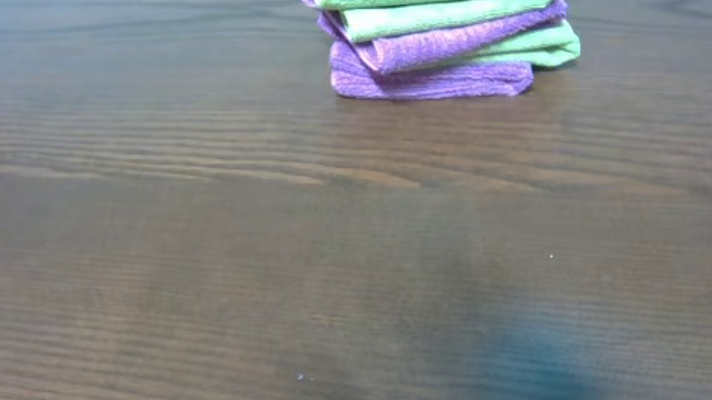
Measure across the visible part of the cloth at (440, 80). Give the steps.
True span ~ 14.3 cm
Opposite edges: (332, 67), (524, 90)
Apparent span = sqrt((524 - 332)**2 + (90 - 67)**2) = 193 px
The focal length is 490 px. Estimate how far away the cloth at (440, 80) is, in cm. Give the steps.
Distance from the camera = focal length * true span / apparent span = 490 * 14.3 / 193 = 36.3 cm
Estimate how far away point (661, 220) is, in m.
0.277
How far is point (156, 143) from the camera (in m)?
0.362
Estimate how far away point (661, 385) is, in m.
0.217
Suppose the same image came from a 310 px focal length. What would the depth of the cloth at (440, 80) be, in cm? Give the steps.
Distance from the camera = focal length * true span / apparent span = 310 * 14.3 / 193 = 23.0 cm
